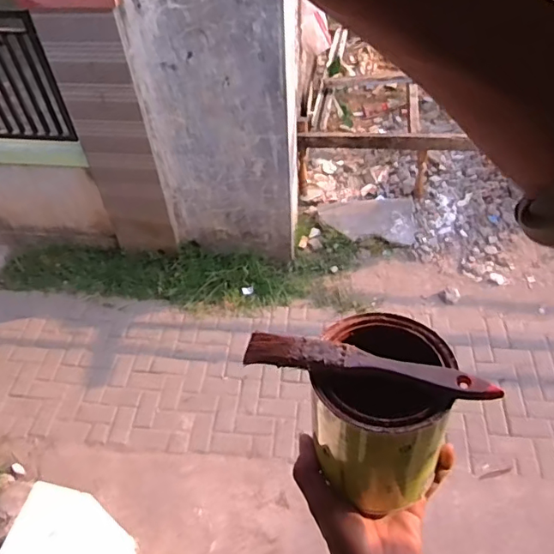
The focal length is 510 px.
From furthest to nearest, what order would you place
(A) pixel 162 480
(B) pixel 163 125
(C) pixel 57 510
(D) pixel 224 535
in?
(B) pixel 163 125 > (A) pixel 162 480 > (D) pixel 224 535 > (C) pixel 57 510

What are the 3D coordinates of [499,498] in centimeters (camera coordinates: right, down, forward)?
(99.5, 99.1, 227.2)

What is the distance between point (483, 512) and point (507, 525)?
102 millimetres

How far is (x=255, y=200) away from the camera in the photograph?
278.5cm

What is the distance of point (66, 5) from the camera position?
7.324ft

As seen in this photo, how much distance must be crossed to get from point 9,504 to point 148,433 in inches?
26.10

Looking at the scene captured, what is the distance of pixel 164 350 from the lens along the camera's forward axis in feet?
9.449

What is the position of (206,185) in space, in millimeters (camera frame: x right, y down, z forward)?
(-397, -513, 2854)

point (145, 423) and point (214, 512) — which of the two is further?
point (145, 423)

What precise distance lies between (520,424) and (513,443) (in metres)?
0.120

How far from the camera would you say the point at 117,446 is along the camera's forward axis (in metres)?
2.531

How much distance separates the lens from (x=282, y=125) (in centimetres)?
256.4

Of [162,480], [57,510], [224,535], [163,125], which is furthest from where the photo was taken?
[163,125]

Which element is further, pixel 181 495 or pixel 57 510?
pixel 181 495

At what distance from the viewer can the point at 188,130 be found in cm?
266.1

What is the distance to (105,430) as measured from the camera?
2604 mm

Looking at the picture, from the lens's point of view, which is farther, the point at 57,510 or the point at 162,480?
the point at 162,480

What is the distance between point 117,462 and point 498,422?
6.249 feet

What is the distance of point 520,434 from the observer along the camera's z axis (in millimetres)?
2546

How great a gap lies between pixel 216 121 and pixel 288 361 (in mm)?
2440

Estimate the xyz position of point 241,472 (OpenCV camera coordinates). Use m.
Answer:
(-0.166, 0.908, 2.364)

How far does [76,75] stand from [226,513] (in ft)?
7.195

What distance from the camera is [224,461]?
2.460m
